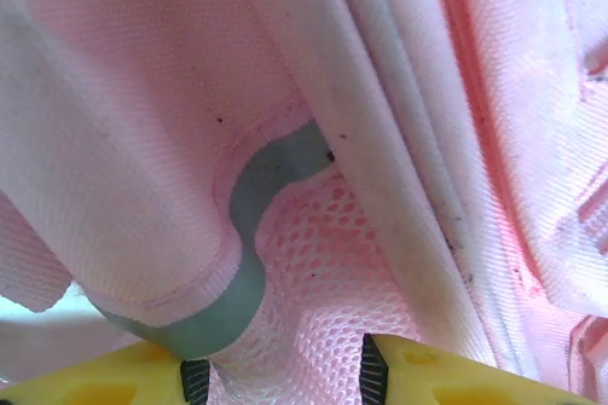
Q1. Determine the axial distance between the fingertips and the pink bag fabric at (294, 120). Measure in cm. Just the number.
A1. 1

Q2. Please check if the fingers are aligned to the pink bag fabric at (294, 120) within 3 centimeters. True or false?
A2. False.

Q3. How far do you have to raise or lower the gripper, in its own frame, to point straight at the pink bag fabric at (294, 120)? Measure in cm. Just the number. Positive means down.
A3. -5

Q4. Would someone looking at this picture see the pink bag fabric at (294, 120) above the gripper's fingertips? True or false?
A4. True.

